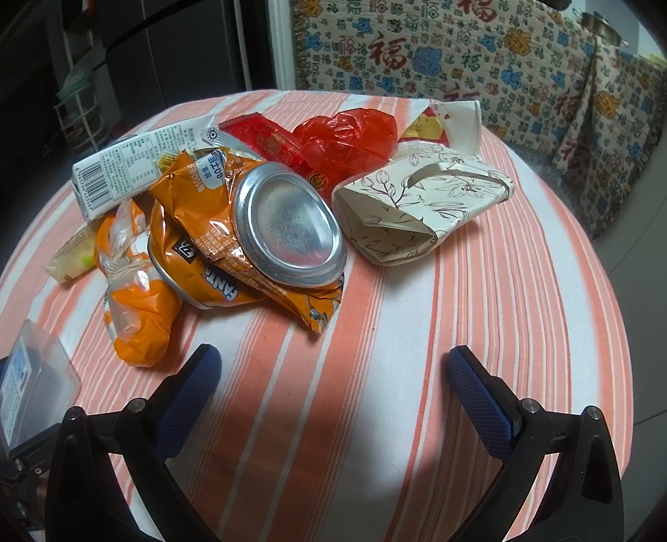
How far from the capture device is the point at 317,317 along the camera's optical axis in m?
0.11

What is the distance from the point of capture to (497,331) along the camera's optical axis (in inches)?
4.32

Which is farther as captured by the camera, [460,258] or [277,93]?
[277,93]

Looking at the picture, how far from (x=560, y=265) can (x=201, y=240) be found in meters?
0.20

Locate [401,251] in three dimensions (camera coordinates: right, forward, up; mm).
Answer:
(30, 115, 8)

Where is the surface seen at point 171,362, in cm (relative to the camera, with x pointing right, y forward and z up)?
(-7.7, 10.5, -4.3)

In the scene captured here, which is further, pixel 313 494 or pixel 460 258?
pixel 460 258

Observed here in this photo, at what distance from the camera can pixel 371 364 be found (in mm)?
106

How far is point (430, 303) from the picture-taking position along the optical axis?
12.2 cm

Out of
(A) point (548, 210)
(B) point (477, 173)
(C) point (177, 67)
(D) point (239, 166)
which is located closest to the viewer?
(D) point (239, 166)

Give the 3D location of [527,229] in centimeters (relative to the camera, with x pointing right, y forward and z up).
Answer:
(13.4, 14.8, 2.9)

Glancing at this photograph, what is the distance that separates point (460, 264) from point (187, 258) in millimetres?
133

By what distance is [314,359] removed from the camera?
0.354ft

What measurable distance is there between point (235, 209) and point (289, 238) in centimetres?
2.4

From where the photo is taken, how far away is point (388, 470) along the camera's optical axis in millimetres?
79

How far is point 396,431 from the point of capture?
0.09m

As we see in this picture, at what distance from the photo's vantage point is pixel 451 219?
0.330 ft

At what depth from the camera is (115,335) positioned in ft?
0.28

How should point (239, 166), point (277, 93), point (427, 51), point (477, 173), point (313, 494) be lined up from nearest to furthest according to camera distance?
point (313, 494) < point (239, 166) < point (477, 173) < point (277, 93) < point (427, 51)

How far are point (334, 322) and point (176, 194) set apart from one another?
85 millimetres

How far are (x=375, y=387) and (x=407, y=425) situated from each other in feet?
0.07

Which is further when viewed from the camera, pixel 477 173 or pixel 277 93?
pixel 277 93

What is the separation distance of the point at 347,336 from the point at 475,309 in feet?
0.21
